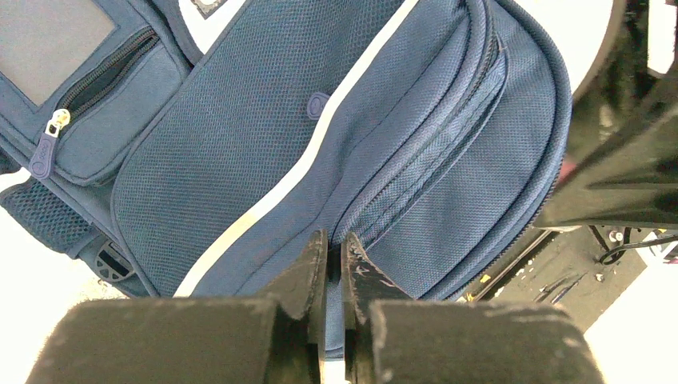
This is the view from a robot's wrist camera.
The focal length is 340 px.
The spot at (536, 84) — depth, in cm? 13 centimeters
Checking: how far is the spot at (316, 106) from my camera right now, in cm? 17 centimeters
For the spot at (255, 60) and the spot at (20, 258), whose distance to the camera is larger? the spot at (20, 258)
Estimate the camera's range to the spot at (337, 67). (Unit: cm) 17 centimeters
